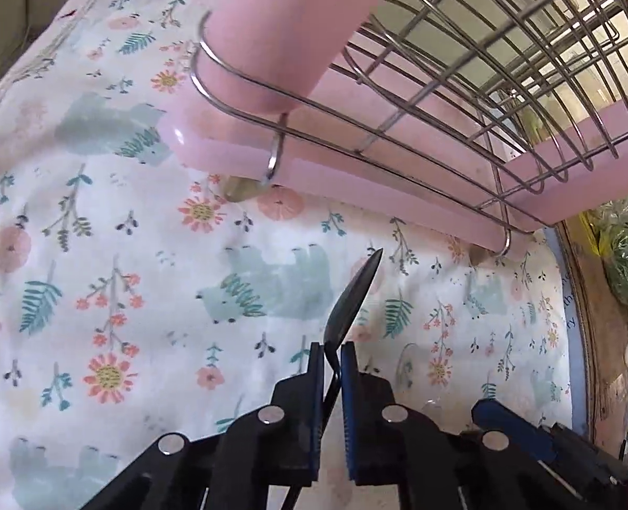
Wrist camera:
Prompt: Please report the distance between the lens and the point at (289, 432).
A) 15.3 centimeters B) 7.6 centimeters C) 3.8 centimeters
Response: B

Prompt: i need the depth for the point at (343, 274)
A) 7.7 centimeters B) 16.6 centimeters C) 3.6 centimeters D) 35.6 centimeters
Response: B

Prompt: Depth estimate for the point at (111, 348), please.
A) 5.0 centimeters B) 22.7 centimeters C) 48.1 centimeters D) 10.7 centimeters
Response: D

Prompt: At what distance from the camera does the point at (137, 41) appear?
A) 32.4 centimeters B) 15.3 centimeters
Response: B

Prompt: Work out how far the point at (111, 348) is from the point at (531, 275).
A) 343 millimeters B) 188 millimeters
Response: A

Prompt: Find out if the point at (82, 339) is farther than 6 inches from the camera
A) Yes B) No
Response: B

